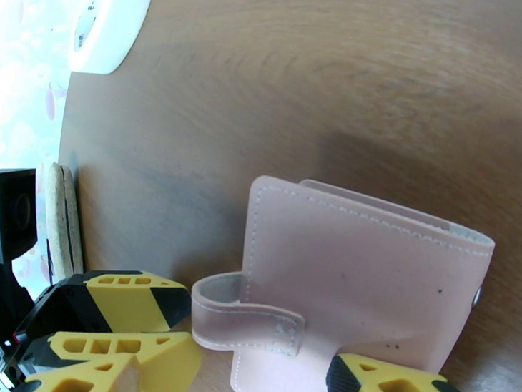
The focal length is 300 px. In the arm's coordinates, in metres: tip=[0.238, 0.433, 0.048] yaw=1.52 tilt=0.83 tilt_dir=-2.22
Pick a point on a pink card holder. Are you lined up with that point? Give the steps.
Pink card holder: pixel (349, 271)
Going straight down, the gripper lands at: (271, 350)
Gap right in the image: about 0.025 m
Gap up in the image: about 0.032 m
Image right, in the arm's axes = (cos(yaw), sin(yaw)) = (cos(1.52), sin(1.52)) = (0.051, 0.999)
Image up, in the arm's axes = (-sin(yaw), cos(yaw)) = (-0.999, 0.051)
Move = gap right * image right + gap up * image up = 0.025 * (0.051, 0.999) + 0.032 * (-0.999, 0.051) = (-0.031, 0.027) m
Goal = tip + move = (0.238, 0.433) + (-0.031, 0.027) = (0.207, 0.460) m
Distance to move = sqrt((-0.031)^2 + 0.027^2) = 0.041 m
Lined up (within 0.02 m)? 0.041 >= 0.02, so no
